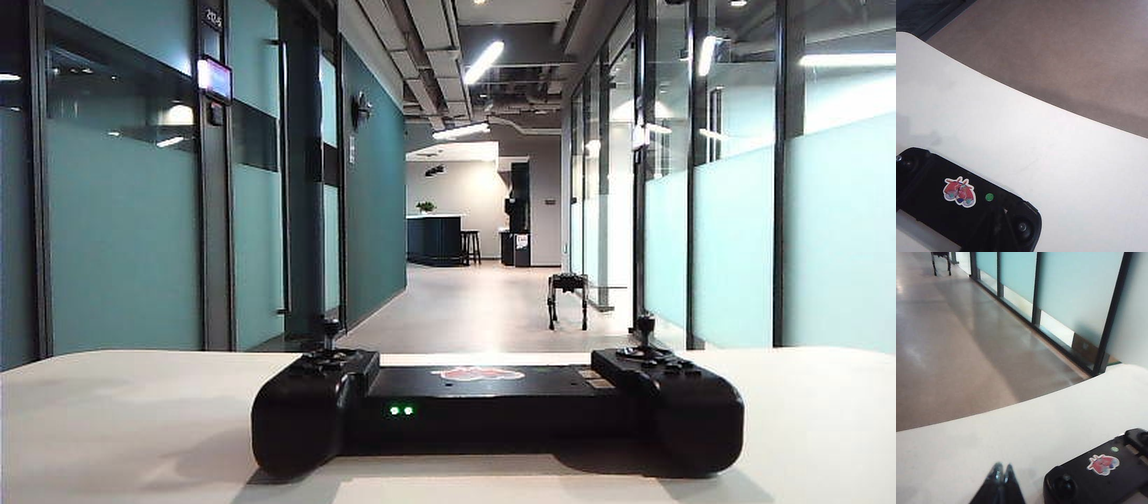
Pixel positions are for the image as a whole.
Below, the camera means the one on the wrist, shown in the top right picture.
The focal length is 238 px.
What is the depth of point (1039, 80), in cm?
145.5
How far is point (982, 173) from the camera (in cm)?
34.7
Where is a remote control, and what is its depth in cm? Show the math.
Pixel: (948, 205)
Edges: (943, 235), (963, 168)
Span in the image = √((963 - 943)² + (235 - 168)²) = 70 px
Real span ≈ 8.3 cm
Depth = focal length · real span / span in the image = 238 · 8.3 / 70 = 28.2 cm
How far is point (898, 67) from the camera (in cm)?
46.3
